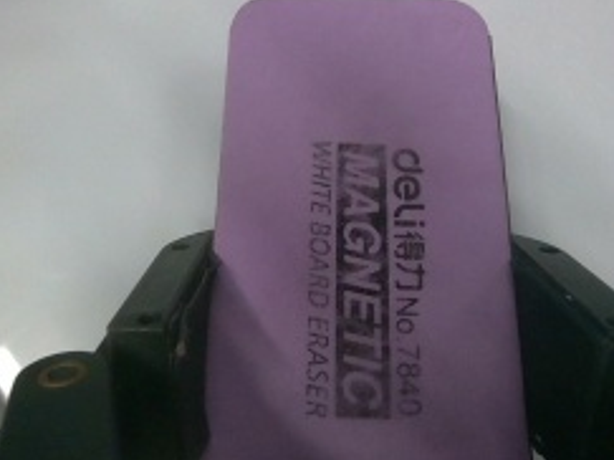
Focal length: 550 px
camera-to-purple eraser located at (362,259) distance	8.1 cm.
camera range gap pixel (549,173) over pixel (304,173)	4.2 cm.
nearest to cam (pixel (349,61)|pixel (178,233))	Pixel (349,61).
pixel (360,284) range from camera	8.0 cm.
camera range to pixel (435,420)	7.4 cm.
